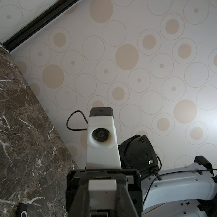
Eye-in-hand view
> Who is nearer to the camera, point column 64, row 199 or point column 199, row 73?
point column 64, row 199
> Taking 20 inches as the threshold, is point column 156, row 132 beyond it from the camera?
yes
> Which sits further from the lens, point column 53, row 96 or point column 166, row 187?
point column 53, row 96
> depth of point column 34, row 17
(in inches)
24
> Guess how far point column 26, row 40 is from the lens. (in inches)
26
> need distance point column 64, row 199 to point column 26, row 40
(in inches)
26
